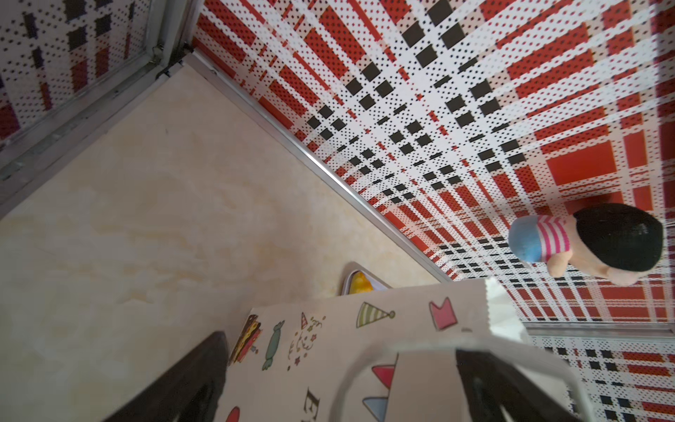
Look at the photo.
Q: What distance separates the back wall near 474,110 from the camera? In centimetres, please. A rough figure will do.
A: Approximately 34 centimetres.
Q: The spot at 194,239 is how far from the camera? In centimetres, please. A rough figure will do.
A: Around 27 centimetres.
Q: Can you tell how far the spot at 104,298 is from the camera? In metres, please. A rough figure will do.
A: Roughly 0.21 metres from the viewpoint.
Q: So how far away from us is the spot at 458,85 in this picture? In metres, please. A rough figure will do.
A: Close to 0.32 metres.
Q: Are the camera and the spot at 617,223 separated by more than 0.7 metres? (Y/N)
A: N
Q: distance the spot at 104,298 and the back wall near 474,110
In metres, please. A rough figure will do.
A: ~0.48 metres
